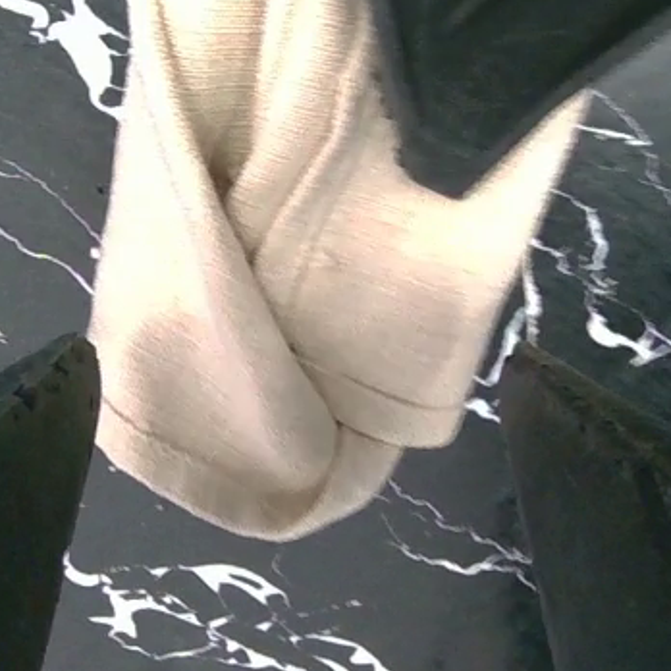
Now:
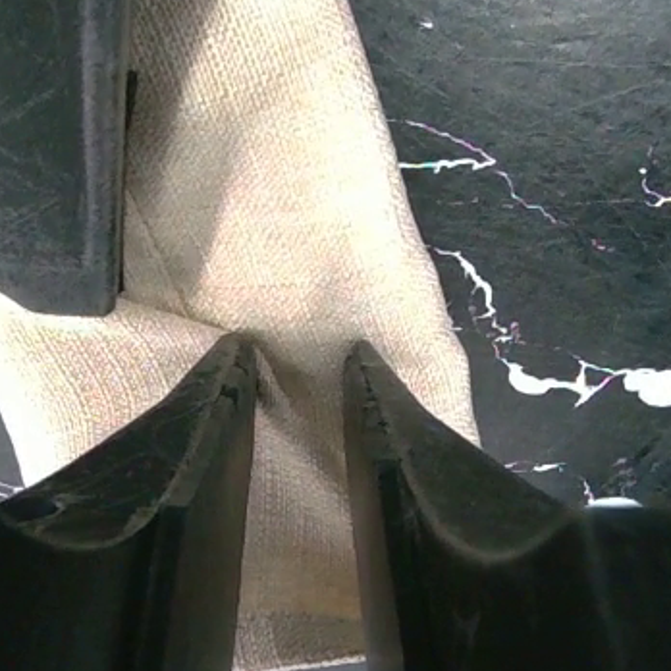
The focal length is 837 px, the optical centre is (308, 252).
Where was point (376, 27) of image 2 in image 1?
hidden
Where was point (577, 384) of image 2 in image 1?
[640, 346]
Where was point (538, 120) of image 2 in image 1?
out of view
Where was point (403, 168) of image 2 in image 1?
[579, 130]
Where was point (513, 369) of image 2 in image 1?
[596, 319]
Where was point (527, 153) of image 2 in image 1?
out of view
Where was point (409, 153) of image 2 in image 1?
[584, 116]
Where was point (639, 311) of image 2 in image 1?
out of view
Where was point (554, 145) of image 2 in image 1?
out of view
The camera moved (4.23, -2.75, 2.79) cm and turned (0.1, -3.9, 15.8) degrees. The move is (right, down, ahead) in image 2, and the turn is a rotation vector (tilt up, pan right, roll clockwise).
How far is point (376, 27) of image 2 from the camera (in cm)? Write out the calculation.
Same point in image 1: hidden, so can't triangulate
Estimated depth ≈ 13.3 cm
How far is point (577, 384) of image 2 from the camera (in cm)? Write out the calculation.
Same point in image 1: (640, 346)
Lens distortion: small
Corrected for the turn = (640, 346) rotated by (-0.1, 3.9, -15.8) degrees = (721, 246)
Parallax in x = 721 - 577 = 144 px
Pixels from centre = 721 - 308 = 413 px
Depth = (focal length × move right - pixels from centre × move ahead) / parallax = (837 × 4.23 - 413 × 2.79) / 144 = (3540.51 - 1152.27) / 144 = 2388.24 / 144 = 16.6 cm
